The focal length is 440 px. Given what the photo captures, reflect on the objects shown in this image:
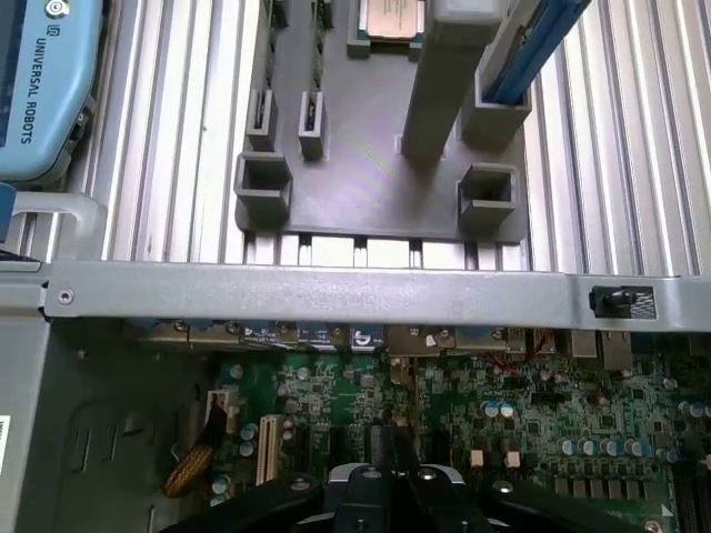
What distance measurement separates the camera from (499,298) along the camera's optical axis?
0.422 ft

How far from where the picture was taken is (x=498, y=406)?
0.870 ft

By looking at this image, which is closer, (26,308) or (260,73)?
(26,308)

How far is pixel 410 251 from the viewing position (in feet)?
1.029

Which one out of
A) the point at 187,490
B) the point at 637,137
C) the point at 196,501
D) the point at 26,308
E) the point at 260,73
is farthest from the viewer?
the point at 637,137

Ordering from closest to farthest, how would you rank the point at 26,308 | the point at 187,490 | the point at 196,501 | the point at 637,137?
the point at 26,308
the point at 187,490
the point at 196,501
the point at 637,137

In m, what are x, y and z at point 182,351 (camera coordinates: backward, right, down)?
(-0.228, -0.090, 0.042)

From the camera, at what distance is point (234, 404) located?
0.854ft

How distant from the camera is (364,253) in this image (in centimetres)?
31.3

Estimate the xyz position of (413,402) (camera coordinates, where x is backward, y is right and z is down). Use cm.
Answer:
(-26.9, 3.6, 8.1)

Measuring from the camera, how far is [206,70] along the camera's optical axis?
1.132ft

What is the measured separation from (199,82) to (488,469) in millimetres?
344

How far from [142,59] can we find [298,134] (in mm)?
159

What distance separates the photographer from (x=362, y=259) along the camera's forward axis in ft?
1.024

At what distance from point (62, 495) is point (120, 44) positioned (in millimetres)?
344

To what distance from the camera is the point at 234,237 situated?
314mm

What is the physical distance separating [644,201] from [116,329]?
0.355 m

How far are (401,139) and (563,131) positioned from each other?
0.422ft

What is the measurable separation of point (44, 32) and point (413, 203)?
286 millimetres

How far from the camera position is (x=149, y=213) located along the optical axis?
1.041 feet

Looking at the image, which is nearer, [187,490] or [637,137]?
[187,490]

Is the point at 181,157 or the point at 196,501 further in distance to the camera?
the point at 181,157

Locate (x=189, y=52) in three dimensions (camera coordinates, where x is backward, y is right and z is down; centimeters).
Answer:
(-34.8, -13.3, -17.6)
